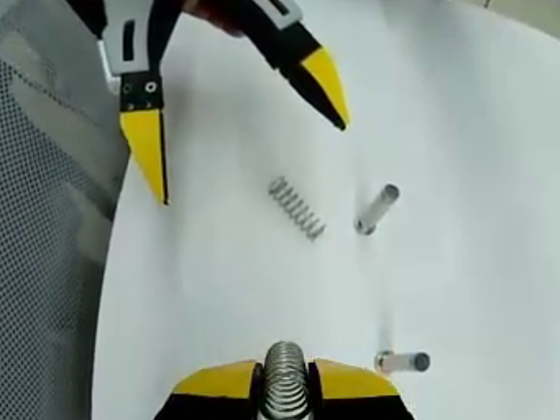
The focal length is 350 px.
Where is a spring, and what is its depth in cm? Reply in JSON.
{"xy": [283, 192], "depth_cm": 27.0}
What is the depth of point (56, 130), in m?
0.234
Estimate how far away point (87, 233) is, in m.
0.267
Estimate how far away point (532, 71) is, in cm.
37.9
